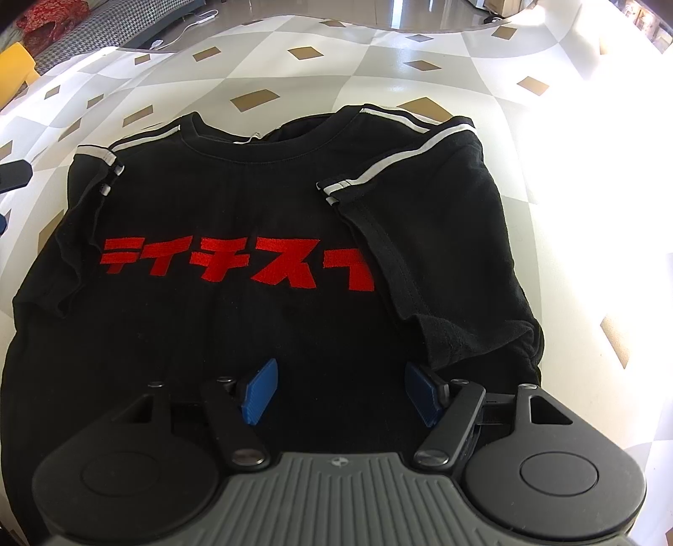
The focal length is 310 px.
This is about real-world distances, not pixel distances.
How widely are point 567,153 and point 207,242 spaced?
13.98 inches

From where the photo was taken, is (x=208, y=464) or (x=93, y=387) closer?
(x=208, y=464)

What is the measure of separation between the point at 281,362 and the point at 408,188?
0.14 metres

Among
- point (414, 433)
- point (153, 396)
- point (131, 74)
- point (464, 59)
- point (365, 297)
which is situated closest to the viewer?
point (153, 396)

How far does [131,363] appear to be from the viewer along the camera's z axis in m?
0.16

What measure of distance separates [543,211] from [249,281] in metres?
0.23

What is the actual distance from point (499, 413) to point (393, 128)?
217 mm

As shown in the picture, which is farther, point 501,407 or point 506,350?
point 506,350

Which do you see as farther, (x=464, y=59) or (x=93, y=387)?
(x=464, y=59)

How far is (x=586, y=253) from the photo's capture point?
19.3cm

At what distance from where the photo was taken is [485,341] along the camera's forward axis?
6.02 inches

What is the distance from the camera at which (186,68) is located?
0.35m

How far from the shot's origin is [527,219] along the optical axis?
203mm

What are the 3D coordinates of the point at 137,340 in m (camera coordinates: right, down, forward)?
(-0.125, 0.031, 0.165)

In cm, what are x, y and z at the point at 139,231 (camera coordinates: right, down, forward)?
(-14.7, -4.5, 19.6)

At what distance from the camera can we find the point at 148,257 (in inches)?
7.44

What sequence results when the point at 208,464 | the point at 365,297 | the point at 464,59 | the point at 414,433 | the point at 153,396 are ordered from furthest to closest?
the point at 464,59, the point at 365,297, the point at 414,433, the point at 153,396, the point at 208,464

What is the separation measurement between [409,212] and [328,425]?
13.9cm

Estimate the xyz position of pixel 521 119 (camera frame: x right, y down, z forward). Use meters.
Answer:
(0.203, -0.190, 0.264)

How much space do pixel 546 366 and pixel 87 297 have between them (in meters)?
0.32

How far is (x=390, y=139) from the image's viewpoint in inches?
8.64

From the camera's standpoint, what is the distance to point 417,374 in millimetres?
122

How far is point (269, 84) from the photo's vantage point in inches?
11.83
